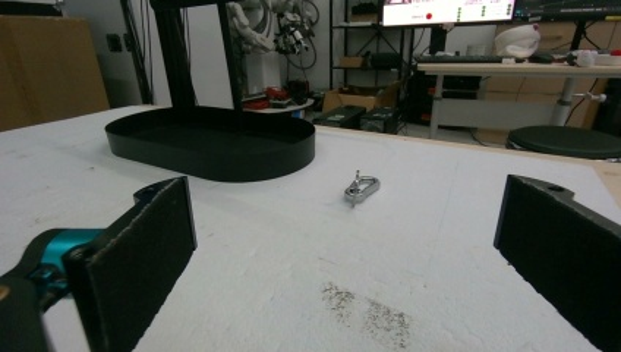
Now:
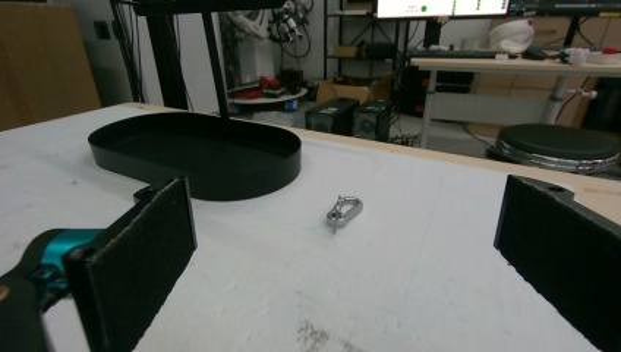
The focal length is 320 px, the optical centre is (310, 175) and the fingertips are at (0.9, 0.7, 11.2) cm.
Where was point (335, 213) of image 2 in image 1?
[353, 189]
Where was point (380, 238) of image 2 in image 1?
[399, 211]
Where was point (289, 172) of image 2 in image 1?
[304, 156]
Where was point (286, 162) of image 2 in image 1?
[300, 146]
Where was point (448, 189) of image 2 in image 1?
[465, 171]
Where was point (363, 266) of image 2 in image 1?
[385, 235]
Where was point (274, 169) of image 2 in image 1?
[289, 153]
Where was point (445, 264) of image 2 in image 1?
[468, 234]
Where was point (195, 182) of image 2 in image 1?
[211, 166]
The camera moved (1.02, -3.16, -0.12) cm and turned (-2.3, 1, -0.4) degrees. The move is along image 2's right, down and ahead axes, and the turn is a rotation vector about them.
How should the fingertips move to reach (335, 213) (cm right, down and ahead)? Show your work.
Same point in image 1: (353, 189)
Lens distortion: small
With the camera's turn undone = (353, 189) rotated by (2.3, -1, 0.4) degrees = (347, 176)
Disparity in y = 176 - 213 = -37 px
Pixels from centre = 176 - 175 = 1 px
Depth = (focal length * move down - pixels from centre * move ahead) / disparity = (320 * (-3.16) - 1 * (-0.12)) / (-37) = (-1011.2 - (-0.12)) / (-37) = -1011.08 / (-37) = 27.3 cm
Right of the camera = (x - centre x) * depth / focal length = (335 - 310) * 27.3 / 320 = 2.1 cm
Down from the camera = (y - centre y) * depth / focal length = (213 - 175) * 27.3 / 320 = 3.2 cm
Offset = (right, down, depth) - fingertips = (2.1, 3.2, 27.3) - (0.9, 0.7, 11.2) = (1.2, 2.5, 16.1) cm
Between the fingers? no
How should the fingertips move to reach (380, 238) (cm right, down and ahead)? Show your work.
Same point in image 1: (399, 211)
Lens distortion: small
With the camera's turn undone = (399, 211) rotated by (2.3, -1, 0.4) degrees = (392, 199)
Disparity in y = 199 - 238 = -39 px
Pixels from centre = 199 - 175 = 24 px
Depth = (focal length * move down - pixels from centre * move ahead) / disparity = (320 * (-3.16) - 24 * (-0.12)) / (-39) = (-1011.2 - (-2.88)) / (-39) = -1008.32 / (-39) = 25.9 cm
Right of the camera = (x - centre x) * depth / focal length = (380 - 310) * 25.9 / 320 = 5.7 cm
Down from the camera = (y - centre y) * depth / focal length = (238 - 175) * 25.9 / 320 = 5.1 cm
Offset = (right, down, depth) - fingertips = (5.7, 5.1, 25.9) - (0.9, 0.7, 11.2) = (4.8, 4.4, 14.7) cm
Between the fingers? no
